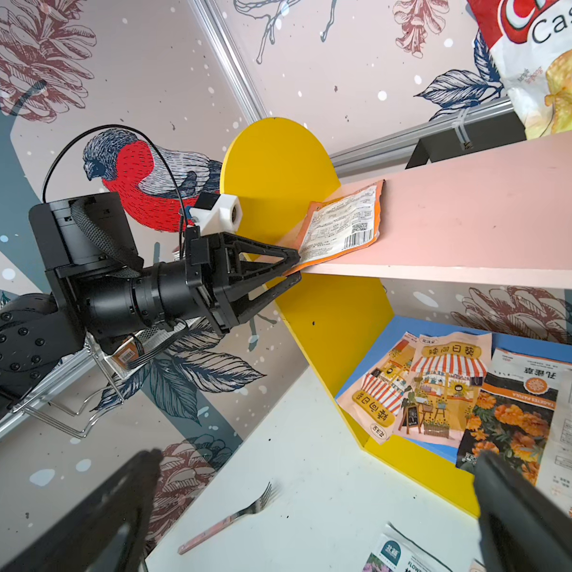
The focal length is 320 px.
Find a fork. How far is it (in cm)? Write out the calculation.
Pixel: (258, 505)
Opposite edges: (189, 550), (272, 491)
Size in pixels = √((272 − 189)² + (550 − 491)²) = 102 px
Actual size ≈ 18.4 cm
Depth = focal length × actual size ÷ size in pixels = 320 × 18.4 ÷ 102 = 57.7 cm
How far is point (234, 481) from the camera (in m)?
0.68
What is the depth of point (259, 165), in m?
0.41
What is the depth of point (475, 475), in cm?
8.9
